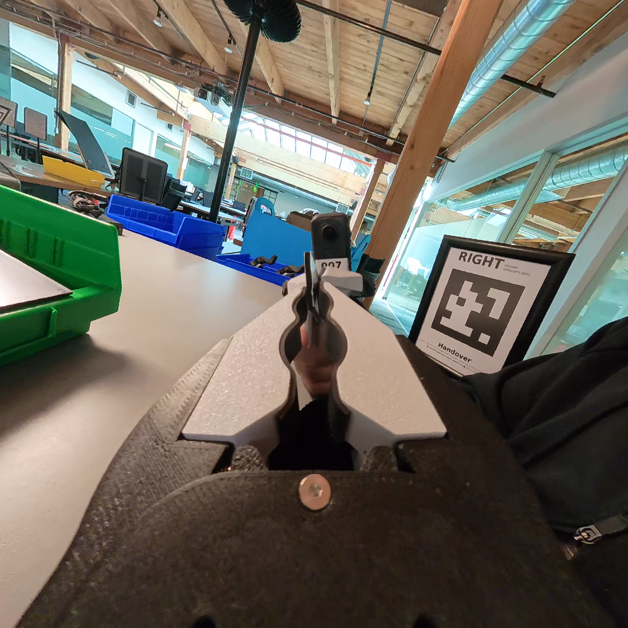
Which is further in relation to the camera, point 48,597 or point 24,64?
point 24,64

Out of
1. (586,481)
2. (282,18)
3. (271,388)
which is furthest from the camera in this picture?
(282,18)

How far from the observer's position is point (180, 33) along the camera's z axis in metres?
4.460

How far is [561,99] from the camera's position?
8.165 feet

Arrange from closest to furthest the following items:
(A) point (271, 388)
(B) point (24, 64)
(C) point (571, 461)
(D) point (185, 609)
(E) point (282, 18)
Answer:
(D) point (185, 609), (A) point (271, 388), (C) point (571, 461), (E) point (282, 18), (B) point (24, 64)

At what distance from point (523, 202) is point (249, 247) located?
9.562 feet

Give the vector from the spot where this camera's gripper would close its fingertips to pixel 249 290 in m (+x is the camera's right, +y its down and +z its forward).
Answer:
(-0.135, -0.033, 0.396)

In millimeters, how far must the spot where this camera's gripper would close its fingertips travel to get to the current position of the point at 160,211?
982

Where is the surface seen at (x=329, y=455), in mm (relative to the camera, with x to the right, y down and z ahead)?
(12, 105, 197)

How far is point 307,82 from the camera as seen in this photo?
483.4 centimetres

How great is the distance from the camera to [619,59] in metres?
1.972

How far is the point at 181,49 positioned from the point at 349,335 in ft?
24.123

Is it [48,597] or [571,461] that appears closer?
[48,597]

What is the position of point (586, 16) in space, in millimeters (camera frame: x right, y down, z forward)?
(2345, -2559, 2264)

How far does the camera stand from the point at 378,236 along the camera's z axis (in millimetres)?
1682

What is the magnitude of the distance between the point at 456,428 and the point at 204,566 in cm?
5.8

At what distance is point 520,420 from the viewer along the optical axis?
0.335m

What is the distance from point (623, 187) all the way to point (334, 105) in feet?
15.209

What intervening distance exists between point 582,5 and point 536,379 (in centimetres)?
378.8

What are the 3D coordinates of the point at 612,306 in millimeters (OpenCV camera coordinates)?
(1744, -41, 1540)

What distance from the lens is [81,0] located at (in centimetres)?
440.4

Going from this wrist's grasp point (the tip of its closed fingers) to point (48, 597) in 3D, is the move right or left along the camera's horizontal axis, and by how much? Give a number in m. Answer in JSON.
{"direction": "left", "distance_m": 0.043}

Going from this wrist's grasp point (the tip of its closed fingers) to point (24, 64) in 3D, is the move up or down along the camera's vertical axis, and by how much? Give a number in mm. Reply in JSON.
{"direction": "up", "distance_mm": 4474}

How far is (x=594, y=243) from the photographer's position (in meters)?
1.660

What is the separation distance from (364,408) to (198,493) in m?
0.041

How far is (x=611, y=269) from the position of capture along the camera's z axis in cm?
160.7

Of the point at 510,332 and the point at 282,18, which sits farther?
the point at 282,18
